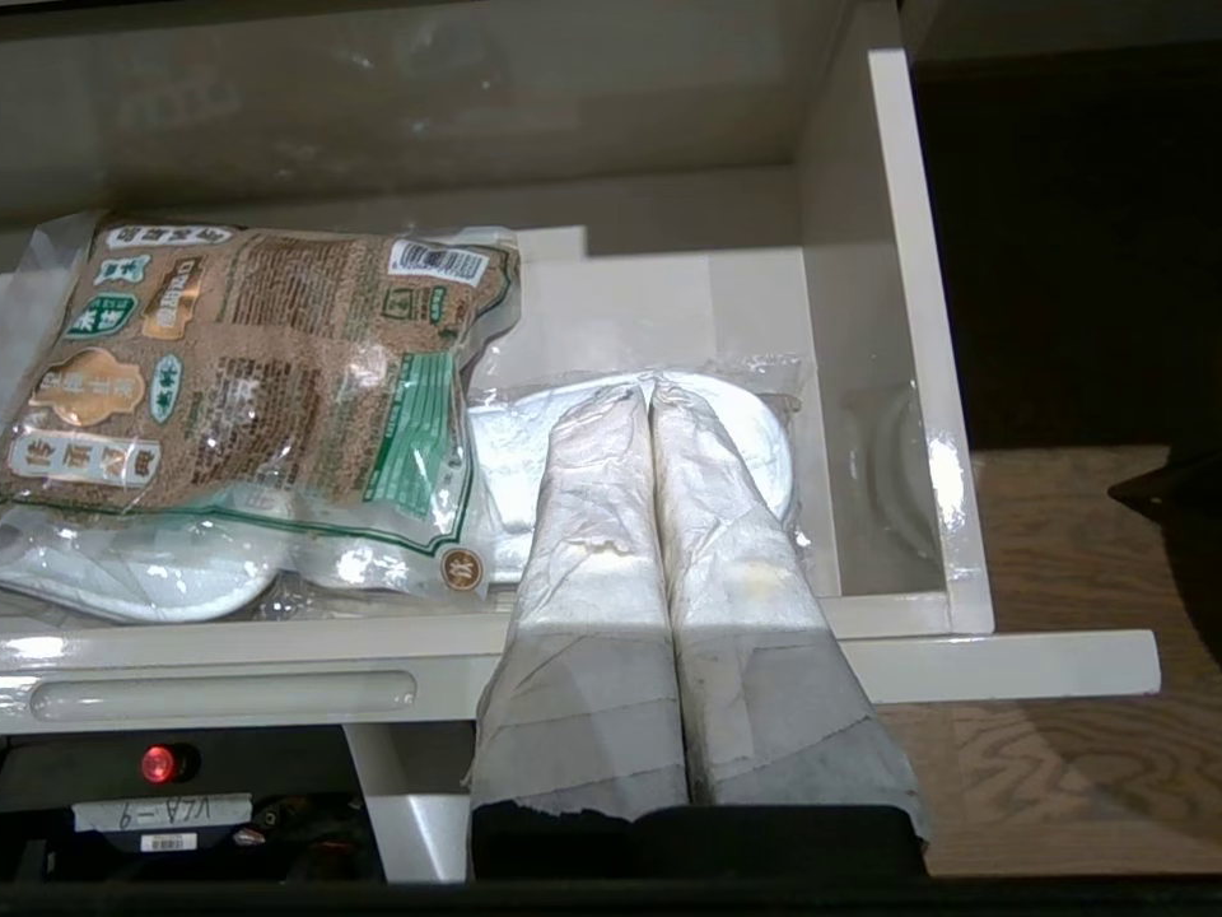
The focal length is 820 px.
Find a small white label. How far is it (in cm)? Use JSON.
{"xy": [133, 237], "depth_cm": 48.8}
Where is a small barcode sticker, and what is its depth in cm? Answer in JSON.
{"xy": [421, 259], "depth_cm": 46.9}
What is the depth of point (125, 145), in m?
0.457
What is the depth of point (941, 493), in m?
0.317
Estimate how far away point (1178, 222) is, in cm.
91.8
